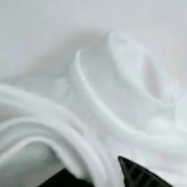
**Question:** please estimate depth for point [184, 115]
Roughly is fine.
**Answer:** around 180mm

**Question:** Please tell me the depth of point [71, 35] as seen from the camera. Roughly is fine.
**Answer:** around 195mm

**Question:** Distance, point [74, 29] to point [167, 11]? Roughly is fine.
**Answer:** around 47mm

